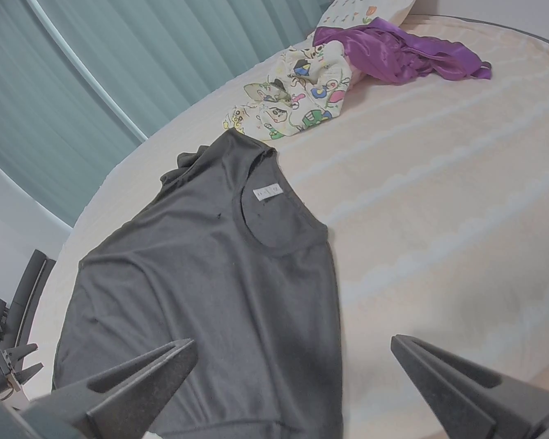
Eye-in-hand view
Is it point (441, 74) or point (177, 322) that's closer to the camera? point (177, 322)
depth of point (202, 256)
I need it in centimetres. 24.2 cm
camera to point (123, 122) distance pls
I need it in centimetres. 141.6 cm
